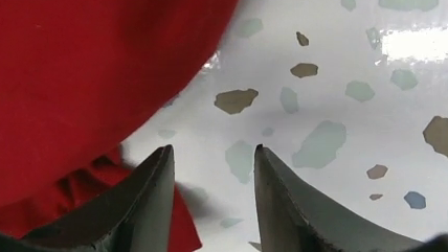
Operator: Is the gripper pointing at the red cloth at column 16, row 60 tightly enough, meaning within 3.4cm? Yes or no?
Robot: no
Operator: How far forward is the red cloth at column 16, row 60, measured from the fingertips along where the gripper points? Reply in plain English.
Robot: Along where the gripper points, the separation between its tips and the red cloth at column 16, row 60 is 0.047m.
